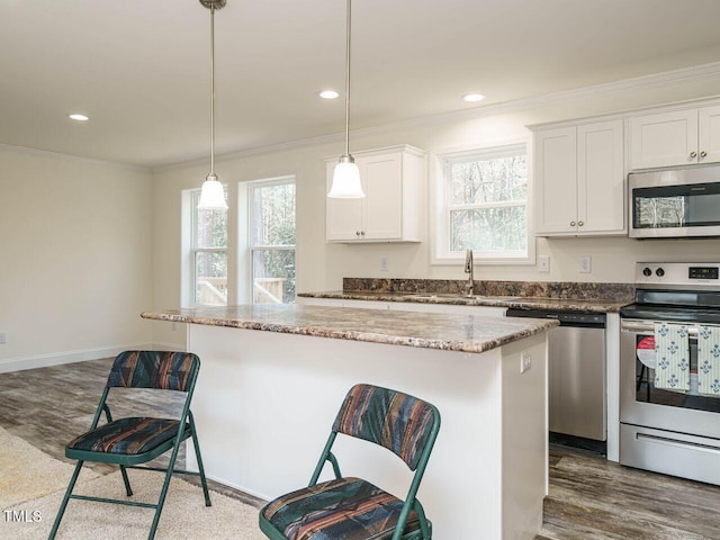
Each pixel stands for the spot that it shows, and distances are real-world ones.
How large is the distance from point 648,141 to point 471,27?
1380 mm

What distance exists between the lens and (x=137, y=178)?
6844 mm

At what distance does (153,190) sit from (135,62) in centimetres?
393

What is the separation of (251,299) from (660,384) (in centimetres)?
439

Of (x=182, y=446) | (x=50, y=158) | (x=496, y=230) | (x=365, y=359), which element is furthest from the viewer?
(x=50, y=158)

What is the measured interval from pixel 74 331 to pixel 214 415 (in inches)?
171

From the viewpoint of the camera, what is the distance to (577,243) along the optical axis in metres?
3.80

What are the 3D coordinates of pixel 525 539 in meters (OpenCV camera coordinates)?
(0.68, 1.10, 2.12)

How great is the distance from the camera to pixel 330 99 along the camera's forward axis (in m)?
4.08

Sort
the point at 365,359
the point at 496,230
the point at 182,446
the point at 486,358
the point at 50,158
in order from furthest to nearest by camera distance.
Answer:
the point at 50,158 → the point at 496,230 → the point at 182,446 → the point at 365,359 → the point at 486,358

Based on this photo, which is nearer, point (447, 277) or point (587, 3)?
point (587, 3)

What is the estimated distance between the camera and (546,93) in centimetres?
390

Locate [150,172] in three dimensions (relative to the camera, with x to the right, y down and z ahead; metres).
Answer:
(-2.82, -1.31, 6.97)

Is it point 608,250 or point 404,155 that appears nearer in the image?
point 608,250

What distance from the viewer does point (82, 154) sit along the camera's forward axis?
6.06 m

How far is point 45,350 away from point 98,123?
2.82 m

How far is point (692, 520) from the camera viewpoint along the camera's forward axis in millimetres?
2412

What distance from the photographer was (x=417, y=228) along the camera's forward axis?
456 centimetres

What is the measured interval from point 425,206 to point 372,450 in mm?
2782

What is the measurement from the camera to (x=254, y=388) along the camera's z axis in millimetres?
2580

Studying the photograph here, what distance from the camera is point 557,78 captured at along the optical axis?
3.57 metres

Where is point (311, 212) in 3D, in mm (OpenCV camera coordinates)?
(-509, -602, 5398)

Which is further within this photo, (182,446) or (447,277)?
(447,277)
